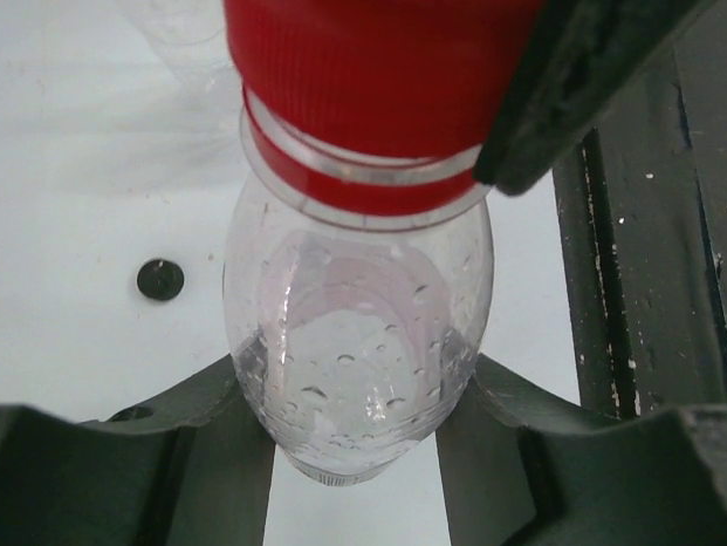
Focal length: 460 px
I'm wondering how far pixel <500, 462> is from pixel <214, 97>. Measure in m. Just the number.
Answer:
0.355
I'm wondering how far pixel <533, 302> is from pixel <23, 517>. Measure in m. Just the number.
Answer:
0.305
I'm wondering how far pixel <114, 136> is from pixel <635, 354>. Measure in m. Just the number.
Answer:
0.408
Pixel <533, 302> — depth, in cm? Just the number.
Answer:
30.8
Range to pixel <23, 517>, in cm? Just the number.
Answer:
3.8
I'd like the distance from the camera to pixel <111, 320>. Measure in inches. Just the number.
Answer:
12.9
